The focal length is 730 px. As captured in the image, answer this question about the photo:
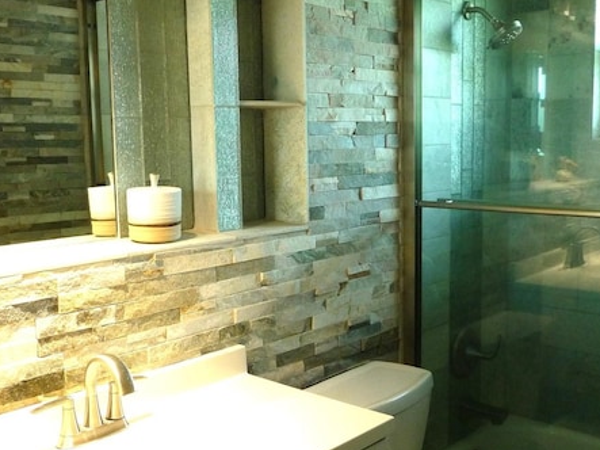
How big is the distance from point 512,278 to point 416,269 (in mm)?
387

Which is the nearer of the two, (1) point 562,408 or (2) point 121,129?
(2) point 121,129

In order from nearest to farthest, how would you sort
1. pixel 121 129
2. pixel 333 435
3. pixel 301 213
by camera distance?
pixel 333 435 < pixel 121 129 < pixel 301 213

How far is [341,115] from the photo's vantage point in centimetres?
227

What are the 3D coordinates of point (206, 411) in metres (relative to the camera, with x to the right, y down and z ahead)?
(-0.21, 0.43, 1.67)

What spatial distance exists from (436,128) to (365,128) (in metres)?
0.35

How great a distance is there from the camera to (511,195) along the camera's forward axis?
2602mm

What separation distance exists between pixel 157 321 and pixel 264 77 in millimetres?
822

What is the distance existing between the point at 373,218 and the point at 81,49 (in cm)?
111

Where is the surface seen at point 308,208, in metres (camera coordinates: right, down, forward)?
(0.02, -0.05, 2.16)

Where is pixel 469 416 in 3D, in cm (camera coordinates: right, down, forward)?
(63, 71, 270)

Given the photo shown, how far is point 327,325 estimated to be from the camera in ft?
7.49

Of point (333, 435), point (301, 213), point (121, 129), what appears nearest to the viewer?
point (333, 435)

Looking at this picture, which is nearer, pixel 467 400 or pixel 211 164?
pixel 211 164

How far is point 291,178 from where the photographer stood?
85.3 inches

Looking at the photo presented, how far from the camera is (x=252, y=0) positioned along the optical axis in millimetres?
2159

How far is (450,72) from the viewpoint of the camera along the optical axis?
103 inches

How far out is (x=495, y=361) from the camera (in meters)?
2.70

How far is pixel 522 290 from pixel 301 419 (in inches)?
54.2

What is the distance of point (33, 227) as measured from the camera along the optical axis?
1.67 meters

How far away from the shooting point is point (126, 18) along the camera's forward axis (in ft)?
5.95

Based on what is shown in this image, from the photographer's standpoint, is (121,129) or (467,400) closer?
(121,129)

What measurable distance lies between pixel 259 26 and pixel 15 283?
1077 millimetres
